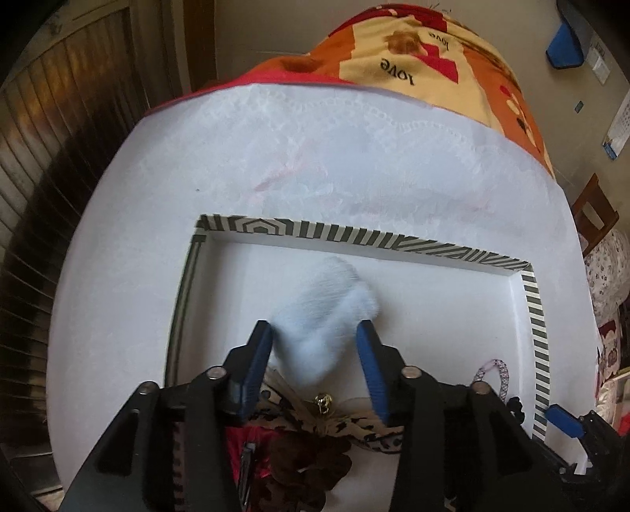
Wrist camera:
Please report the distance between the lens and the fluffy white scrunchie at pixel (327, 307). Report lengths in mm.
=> It's about 134 mm away.
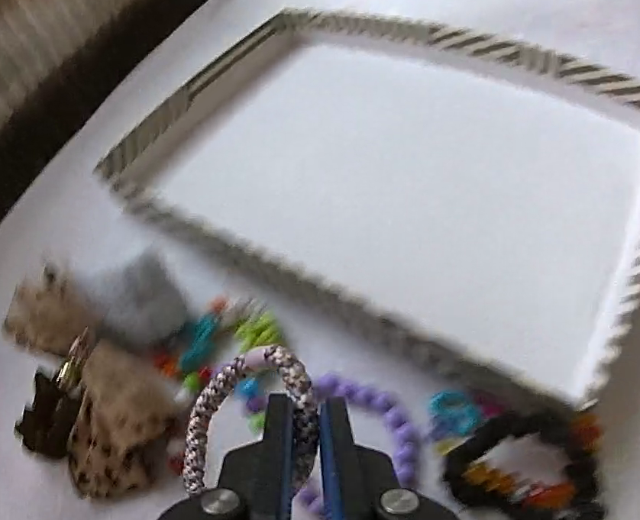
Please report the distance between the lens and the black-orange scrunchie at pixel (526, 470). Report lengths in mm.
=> It's about 176 mm away.
